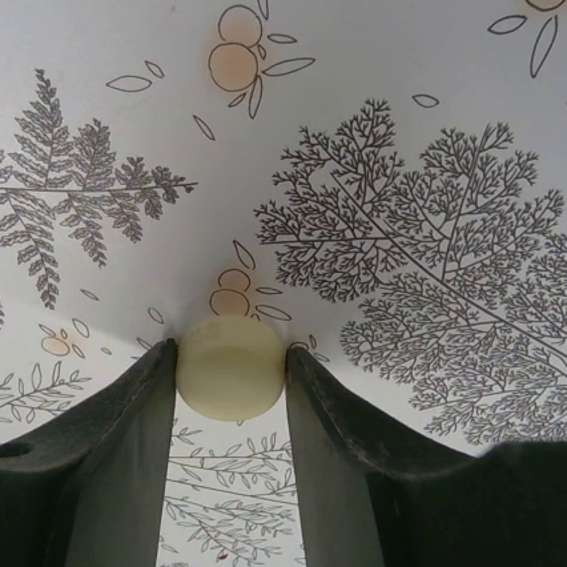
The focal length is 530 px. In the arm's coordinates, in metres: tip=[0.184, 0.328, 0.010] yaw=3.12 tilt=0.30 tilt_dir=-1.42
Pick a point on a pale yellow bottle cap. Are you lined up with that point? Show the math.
Pale yellow bottle cap: pixel (230, 354)
Going straight down, the gripper lands at: (229, 354)
Error right in the picture ≈ 0.002 m
Error up in the picture ≈ 0.007 m
Picture right, in the arm's axes = (cos(yaw), sin(yaw)) = (cos(3.12), sin(3.12)) = (-1.000, 0.022)
Picture up, in the arm's axes = (-sin(yaw), cos(yaw)) = (-0.022, -1.000)
Move = error right × picture right + error up × picture up = 0.002 × (-1.000, 0.022) + 0.007 × (-0.022, -1.000) = (-0.002, -0.007) m
Goal = tip + move = (0.184, 0.328) + (-0.002, -0.007) = (0.182, 0.321) m
Distance to move = √((-0.002)² + (-0.007)²) = 0.007 m
Lined up (within 0.02 m)? 0.007 < 0.02, so yes
